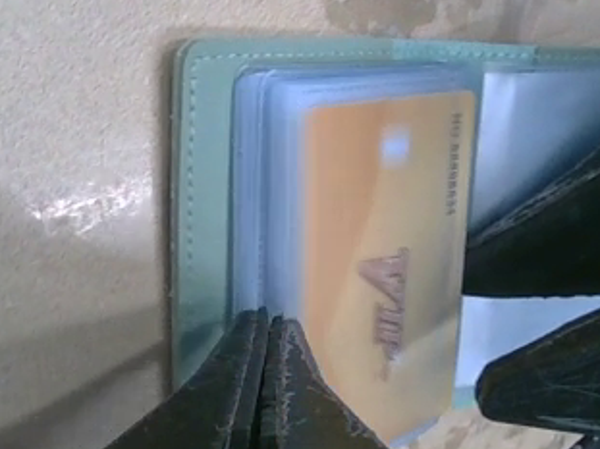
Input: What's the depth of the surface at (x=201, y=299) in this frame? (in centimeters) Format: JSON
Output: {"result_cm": 15}
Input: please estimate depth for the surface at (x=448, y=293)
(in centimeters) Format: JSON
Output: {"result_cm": 19}
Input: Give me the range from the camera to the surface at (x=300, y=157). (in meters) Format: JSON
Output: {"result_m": 0.15}
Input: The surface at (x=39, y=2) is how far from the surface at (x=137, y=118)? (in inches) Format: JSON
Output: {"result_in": 1}
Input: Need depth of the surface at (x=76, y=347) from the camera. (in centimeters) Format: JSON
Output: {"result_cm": 14}
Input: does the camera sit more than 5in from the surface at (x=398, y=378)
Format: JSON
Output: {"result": true}
